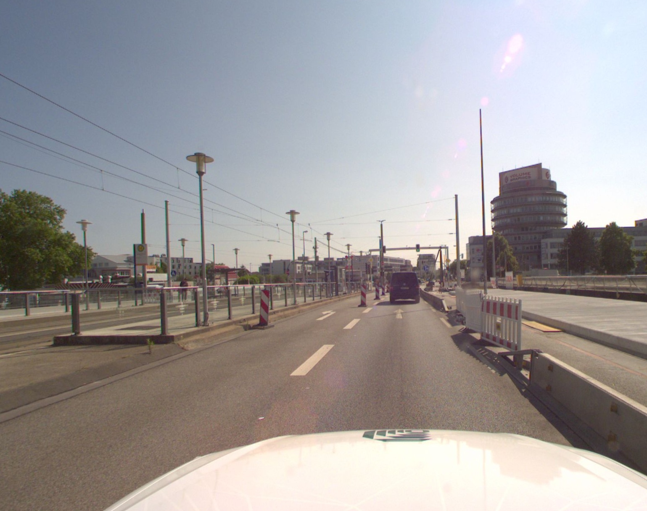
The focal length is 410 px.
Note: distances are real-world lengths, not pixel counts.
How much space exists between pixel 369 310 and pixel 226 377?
1323cm

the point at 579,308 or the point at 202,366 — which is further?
the point at 579,308

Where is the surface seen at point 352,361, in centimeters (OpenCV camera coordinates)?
(59, 192, 744)

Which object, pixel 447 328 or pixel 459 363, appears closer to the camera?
pixel 459 363

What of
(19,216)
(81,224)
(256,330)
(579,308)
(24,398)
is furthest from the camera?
(19,216)

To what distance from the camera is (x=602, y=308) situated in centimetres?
1331

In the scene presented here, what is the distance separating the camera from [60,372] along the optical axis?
6.89 m

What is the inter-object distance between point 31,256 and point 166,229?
43.0 m

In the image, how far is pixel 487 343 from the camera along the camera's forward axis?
8.54m

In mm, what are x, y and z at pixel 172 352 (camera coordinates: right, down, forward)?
(-3008, 1991, 8971)

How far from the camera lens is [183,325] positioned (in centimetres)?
1170

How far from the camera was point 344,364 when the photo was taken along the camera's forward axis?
7154mm

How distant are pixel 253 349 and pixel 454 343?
4494 mm

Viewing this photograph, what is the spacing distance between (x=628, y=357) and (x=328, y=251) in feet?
74.7

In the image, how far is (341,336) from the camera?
1072 centimetres

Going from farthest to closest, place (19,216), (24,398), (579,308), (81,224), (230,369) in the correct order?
(19,216)
(81,224)
(579,308)
(230,369)
(24,398)

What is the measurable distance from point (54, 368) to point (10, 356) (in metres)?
2.22

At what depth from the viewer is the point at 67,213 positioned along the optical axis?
85069 mm

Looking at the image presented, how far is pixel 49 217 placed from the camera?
263ft

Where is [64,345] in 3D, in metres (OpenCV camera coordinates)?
(-5.49, 1.96, 9.91)

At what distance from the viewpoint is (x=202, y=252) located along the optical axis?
1150cm

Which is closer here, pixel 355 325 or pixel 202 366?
pixel 202 366

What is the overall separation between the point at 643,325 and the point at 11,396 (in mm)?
12159
